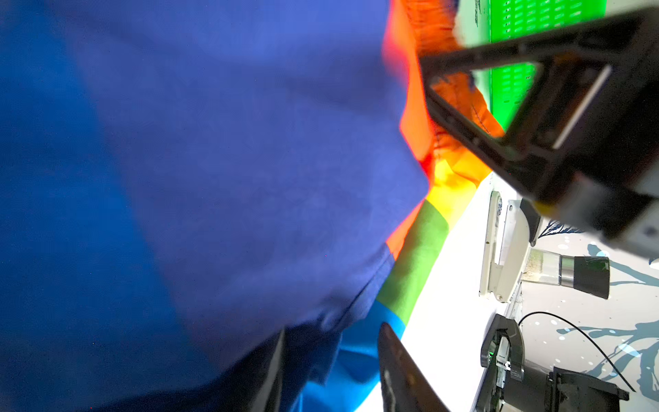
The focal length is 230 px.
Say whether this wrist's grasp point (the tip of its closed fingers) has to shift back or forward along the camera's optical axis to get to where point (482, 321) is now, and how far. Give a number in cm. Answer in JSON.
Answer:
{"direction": "forward", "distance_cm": 24.3}

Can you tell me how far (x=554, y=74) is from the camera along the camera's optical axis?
9.8 cm

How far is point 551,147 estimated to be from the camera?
9.8 centimetres

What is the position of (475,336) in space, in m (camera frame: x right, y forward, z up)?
(0.201, 0.316, -0.174)

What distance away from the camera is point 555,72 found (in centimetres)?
9.8

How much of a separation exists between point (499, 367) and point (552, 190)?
40.8 cm

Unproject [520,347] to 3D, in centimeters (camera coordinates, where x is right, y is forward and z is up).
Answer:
(31.1, 37.4, -22.2)

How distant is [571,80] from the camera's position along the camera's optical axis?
9.4 cm

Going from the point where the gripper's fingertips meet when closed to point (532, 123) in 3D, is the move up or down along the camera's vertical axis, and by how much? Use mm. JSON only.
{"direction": "up", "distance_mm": 83}

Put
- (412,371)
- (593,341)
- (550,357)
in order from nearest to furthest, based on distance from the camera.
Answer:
(412,371) < (593,341) < (550,357)

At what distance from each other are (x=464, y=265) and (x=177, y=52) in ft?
1.02

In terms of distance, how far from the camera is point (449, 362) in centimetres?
25.1

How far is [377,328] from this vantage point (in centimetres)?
11.3

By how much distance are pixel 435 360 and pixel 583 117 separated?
21.3 cm

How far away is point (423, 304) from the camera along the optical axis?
189 mm

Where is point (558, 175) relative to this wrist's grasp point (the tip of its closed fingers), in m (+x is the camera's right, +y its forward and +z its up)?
(0.097, 0.002, 0.061)

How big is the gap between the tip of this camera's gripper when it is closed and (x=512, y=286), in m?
0.35

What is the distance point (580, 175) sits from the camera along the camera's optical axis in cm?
9.1

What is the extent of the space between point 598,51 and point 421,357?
0.662 ft

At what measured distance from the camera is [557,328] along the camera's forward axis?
0.60 metres

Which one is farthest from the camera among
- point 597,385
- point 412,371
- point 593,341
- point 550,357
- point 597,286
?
point 550,357

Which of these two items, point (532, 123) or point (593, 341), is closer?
point (532, 123)

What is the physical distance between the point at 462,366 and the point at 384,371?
284 millimetres

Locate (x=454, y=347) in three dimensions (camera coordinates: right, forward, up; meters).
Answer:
(0.143, 0.261, -0.154)

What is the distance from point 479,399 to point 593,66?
0.43m

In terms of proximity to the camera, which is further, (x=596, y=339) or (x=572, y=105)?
(x=596, y=339)

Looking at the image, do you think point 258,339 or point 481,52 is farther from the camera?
point 481,52
